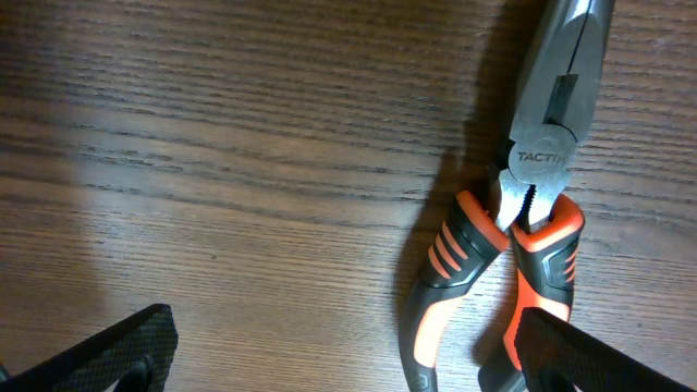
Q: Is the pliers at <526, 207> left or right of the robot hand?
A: right
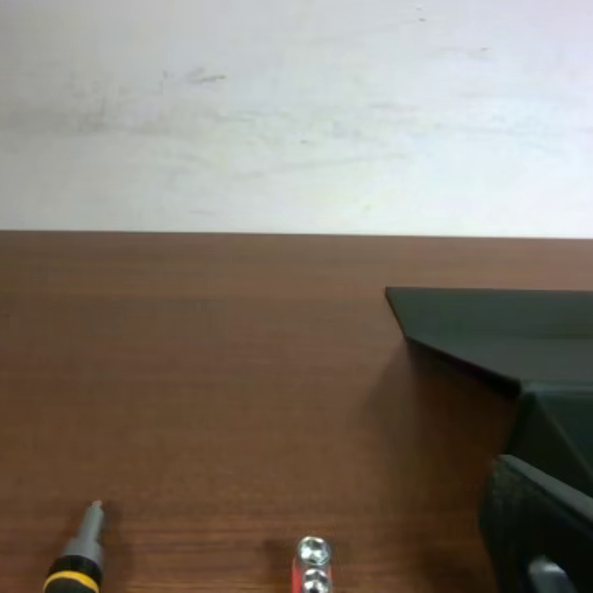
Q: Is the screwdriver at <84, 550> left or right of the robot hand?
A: left
